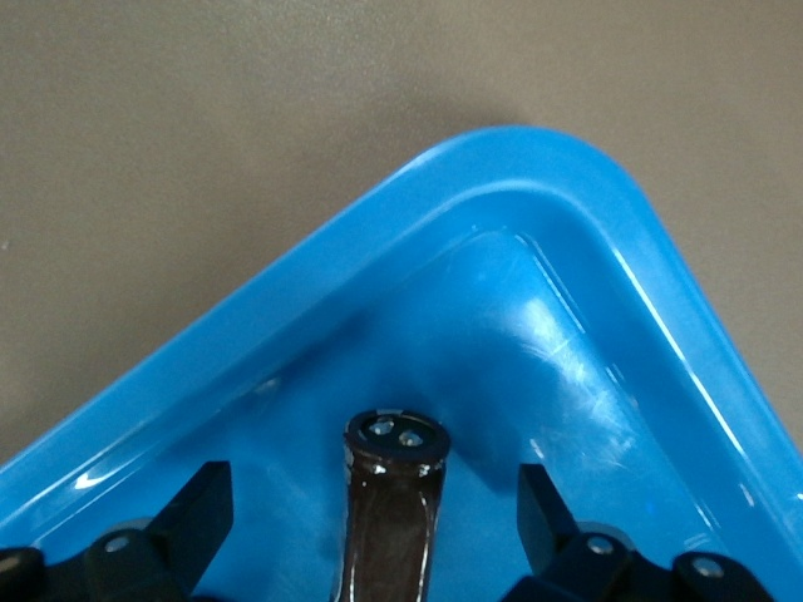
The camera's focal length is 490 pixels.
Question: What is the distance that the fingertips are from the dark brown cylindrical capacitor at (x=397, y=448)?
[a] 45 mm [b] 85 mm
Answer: [a] 45 mm

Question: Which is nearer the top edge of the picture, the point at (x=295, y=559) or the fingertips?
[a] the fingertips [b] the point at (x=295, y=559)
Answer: [a] the fingertips

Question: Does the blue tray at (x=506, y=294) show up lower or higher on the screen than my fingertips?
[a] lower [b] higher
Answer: [b] higher

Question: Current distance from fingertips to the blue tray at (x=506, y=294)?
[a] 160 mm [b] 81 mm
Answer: [b] 81 mm

